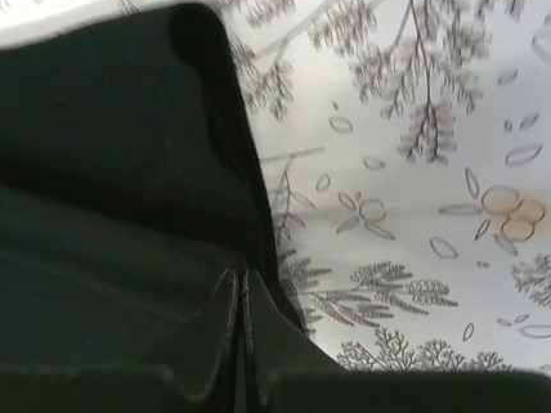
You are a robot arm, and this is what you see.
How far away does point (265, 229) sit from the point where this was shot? 179 millimeters
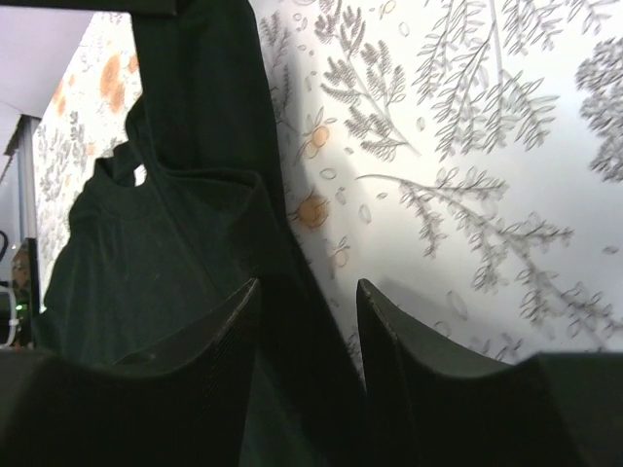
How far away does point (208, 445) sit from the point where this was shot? 74 millimeters
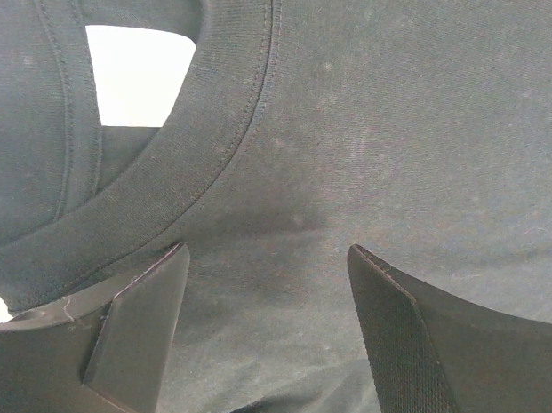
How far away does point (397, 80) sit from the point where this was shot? 142 millimeters
